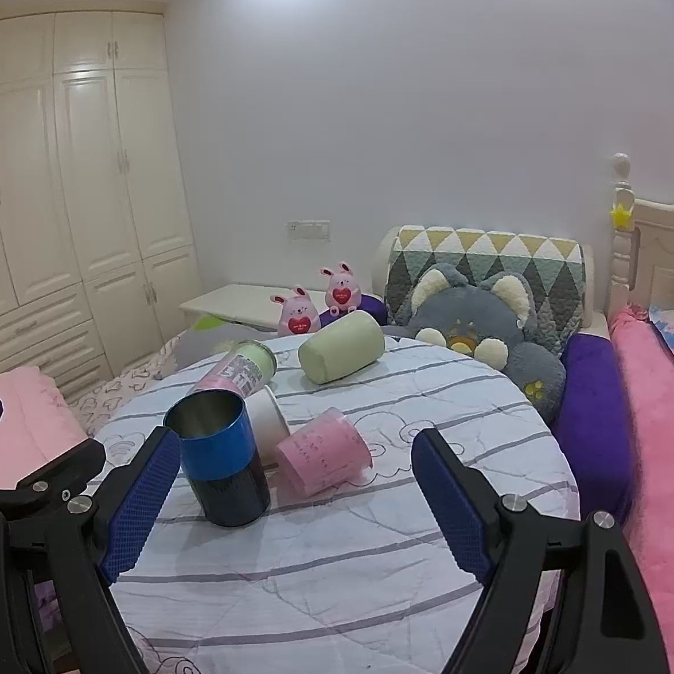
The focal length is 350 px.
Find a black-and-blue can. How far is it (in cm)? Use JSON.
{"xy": [222, 466], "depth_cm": 24.3}
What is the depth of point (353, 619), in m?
0.18
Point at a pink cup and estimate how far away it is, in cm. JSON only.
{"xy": [327, 450], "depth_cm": 28.4}
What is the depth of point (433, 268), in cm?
99.1
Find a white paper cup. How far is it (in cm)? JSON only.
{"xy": [270, 429], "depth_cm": 32.2}
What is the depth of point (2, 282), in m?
1.30
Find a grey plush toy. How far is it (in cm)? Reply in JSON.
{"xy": [487, 321], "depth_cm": 83.0}
